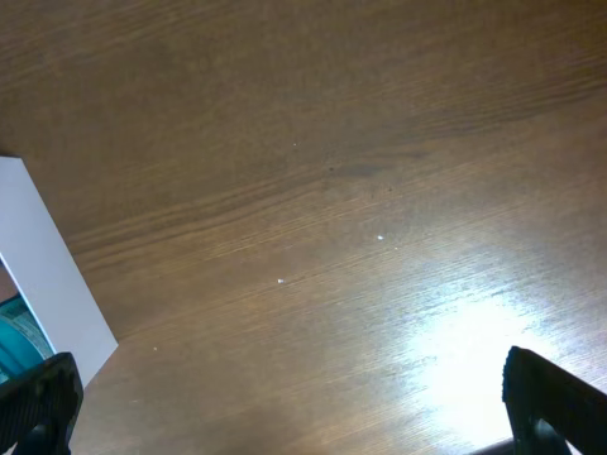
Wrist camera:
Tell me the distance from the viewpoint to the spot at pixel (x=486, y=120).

~15.3 inches

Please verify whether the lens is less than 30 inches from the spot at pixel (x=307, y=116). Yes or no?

yes

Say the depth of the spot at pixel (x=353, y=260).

~15.3 inches

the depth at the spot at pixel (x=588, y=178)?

~16.0 inches

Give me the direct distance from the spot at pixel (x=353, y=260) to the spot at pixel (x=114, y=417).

~10.7 inches

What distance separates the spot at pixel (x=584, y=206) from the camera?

~16.1 inches

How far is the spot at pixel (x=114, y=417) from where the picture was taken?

~14.9 inches

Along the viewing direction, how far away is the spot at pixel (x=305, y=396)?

~15.7 inches

